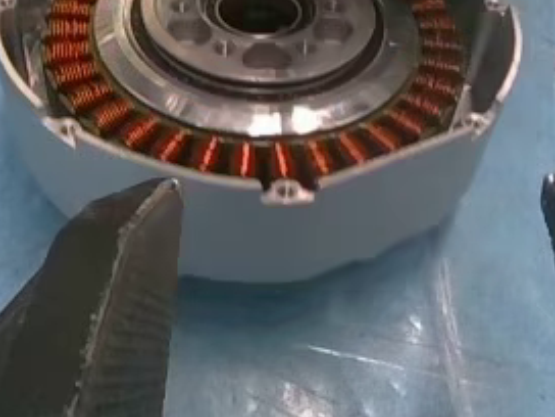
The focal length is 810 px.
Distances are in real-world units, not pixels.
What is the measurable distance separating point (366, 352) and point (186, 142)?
4.8 centimetres

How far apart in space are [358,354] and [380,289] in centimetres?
1.3

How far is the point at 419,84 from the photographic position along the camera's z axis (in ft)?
0.46

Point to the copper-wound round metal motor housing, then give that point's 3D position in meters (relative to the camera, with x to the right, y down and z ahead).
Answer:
(254,107), at (-0.004, -0.017, 0.133)

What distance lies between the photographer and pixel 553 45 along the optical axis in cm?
18.5

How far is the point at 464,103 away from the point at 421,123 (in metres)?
0.02

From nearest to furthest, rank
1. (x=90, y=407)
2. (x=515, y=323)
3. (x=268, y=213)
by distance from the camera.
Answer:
(x=90, y=407) < (x=268, y=213) < (x=515, y=323)

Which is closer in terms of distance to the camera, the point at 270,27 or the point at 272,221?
the point at 272,221

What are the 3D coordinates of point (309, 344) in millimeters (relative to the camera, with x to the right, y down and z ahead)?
(6, 23, 141)

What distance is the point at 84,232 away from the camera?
0.08m

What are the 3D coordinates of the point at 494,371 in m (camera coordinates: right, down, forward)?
(0.038, 0.028, 0.141)

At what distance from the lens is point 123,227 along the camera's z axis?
8.3 cm

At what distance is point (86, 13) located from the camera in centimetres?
13.5

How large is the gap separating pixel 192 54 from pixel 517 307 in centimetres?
7.5

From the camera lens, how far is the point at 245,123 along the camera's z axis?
131 millimetres

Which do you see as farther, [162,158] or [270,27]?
[270,27]

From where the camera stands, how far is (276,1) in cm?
14.9

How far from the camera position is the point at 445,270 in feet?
0.49
